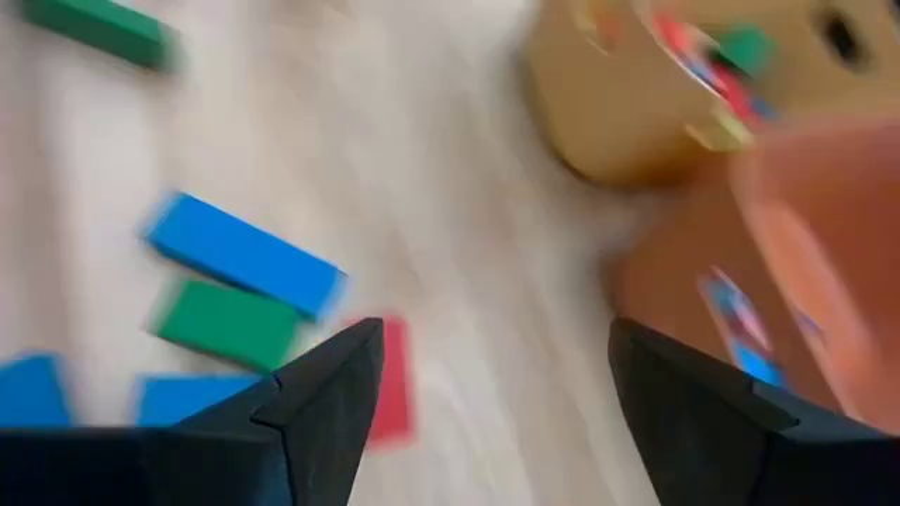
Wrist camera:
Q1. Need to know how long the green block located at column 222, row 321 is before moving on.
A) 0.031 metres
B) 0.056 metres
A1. B

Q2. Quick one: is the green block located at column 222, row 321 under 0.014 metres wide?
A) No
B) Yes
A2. A

